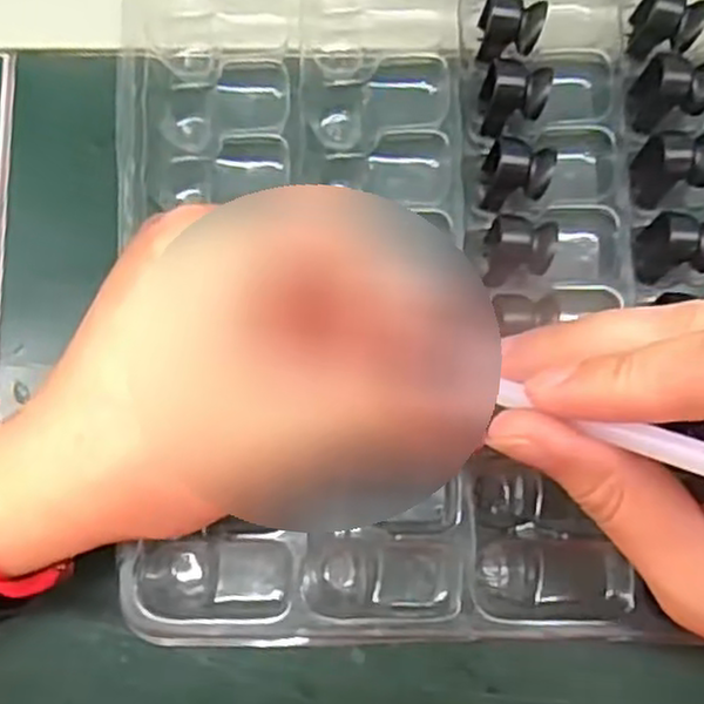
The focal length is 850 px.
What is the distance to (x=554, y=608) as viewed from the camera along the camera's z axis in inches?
10.00

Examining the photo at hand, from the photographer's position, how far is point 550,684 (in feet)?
0.964

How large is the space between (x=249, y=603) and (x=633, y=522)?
0.120 meters

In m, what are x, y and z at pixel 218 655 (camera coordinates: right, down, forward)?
(-0.043, 0.098, 0.270)

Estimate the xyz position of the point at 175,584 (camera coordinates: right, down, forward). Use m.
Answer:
(-0.056, 0.074, 0.267)

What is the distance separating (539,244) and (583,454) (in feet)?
0.282

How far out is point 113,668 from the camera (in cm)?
27.2

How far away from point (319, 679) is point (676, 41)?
227 millimetres

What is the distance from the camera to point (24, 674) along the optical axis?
0.271m

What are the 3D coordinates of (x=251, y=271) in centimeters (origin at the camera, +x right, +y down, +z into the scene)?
(-2.2, -1.7, 18.8)

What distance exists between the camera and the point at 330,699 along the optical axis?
26.4 cm

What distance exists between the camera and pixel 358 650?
0.266 m

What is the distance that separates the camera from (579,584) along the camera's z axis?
0.254 meters

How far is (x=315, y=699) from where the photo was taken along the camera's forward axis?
0.264 m

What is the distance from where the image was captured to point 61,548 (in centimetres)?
20.0
